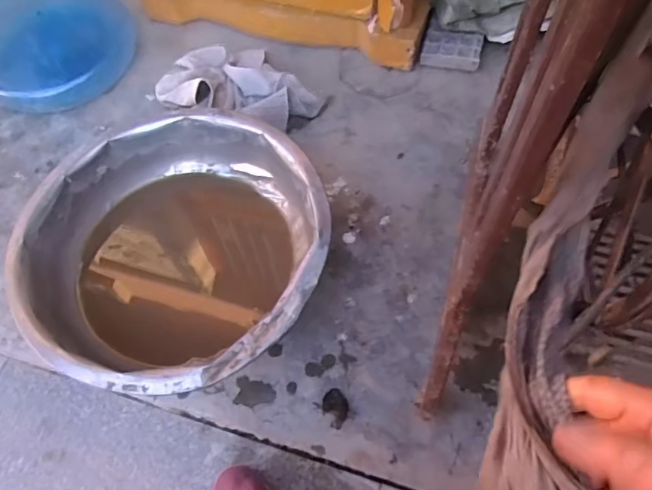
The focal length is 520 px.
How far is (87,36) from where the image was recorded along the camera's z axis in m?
0.79

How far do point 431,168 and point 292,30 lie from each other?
354mm

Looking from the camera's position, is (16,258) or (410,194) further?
(410,194)

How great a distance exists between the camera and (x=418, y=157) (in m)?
0.76

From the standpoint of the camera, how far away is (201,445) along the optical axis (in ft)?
2.39

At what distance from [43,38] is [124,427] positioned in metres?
0.57

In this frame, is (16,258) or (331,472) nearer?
(16,258)

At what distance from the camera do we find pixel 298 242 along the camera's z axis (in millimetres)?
671

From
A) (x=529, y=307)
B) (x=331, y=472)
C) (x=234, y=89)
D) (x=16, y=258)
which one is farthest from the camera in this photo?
(x=234, y=89)

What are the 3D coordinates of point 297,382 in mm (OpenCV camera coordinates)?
(-34, 164, 611)

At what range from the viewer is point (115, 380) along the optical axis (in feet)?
1.73

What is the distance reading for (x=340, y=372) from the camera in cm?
61.3

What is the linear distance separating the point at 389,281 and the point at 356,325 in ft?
0.24

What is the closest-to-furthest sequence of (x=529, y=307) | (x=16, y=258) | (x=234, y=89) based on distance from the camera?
(x=529, y=307) → (x=16, y=258) → (x=234, y=89)

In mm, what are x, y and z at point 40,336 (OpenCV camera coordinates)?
(-310, 100, 557)

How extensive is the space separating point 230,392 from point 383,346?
0.19 m

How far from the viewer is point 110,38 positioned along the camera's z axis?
829 millimetres

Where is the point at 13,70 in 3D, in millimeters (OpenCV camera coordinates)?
(-472, -263, 776)

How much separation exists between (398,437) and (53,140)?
66.9 cm

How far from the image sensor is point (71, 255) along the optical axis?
0.66 meters

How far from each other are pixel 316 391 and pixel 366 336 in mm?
88

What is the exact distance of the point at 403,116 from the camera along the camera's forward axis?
2.606ft

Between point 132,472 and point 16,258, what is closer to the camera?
point 16,258
